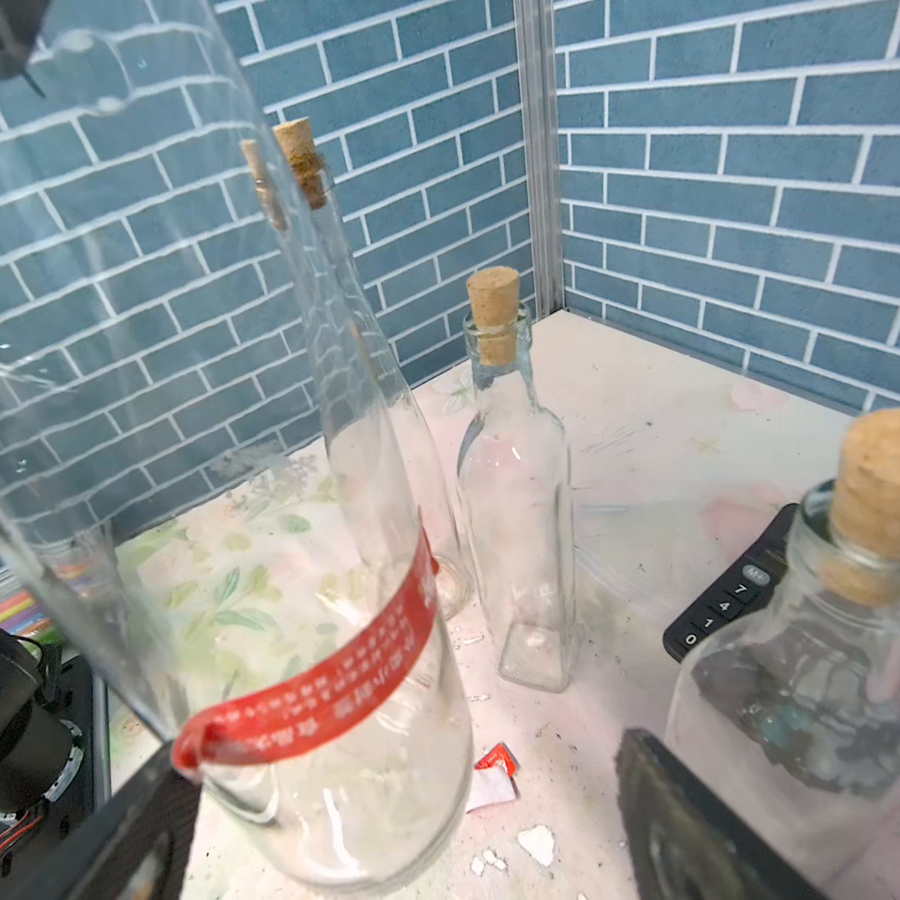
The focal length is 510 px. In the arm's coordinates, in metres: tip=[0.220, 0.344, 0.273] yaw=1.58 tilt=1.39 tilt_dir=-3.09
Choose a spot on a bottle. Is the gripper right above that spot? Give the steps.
Bottle: at (514, 466)
Spot straight below the gripper: below the picture
Gap right in the picture ≈ 0.045 m
Gap up in the picture ≈ 0.161 m
Picture right, in the arm's axes = (cos(yaw), sin(yaw)) = (cos(1.58), sin(1.58)) = (-0.009, 1.000)
Picture up, in the arm's axes = (-sin(yaw), cos(yaw)) = (-1.000, -0.009)
Move = gap right × picture right + gap up × picture up = 0.045 × (-0.009, 1.000) + 0.161 × (-1.000, -0.009) = (-0.161, 0.044) m
New position = tip + move = (0.220, 0.344) + (-0.161, 0.044) = (0.059, 0.388) m
Length of the move = √((-0.161)² + 0.044²) = 0.167 m
Lined up (within 0.02 m)? 0.167 ≥ 0.02, so no
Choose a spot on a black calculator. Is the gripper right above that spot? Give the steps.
Black calculator: at (739, 592)
Spot straight below the gripper: below the picture
Gap right in the picture ≈ 0.197 m
Gap up in the picture ≈ 0.194 m
Picture right, in the arm's axes = (cos(yaw), sin(yaw)) = (cos(1.58), sin(1.58)) = (-0.009, 1.000)
Picture up, in the arm's axes = (-sin(yaw), cos(yaw)) = (-1.000, -0.009)
Move = gap right × picture right + gap up × picture up = 0.197 × (-0.009, 1.000) + 0.194 × (-1.000, -0.009) = (-0.196, 0.195) m
New position = tip + move = (0.220, 0.344) + (-0.196, 0.195) = (0.024, 0.539) m
Length of the move = √((-0.196)² + 0.195²) = 0.276 m
Lined up (within 0.02 m)? 0.276 ≥ 0.02, so no
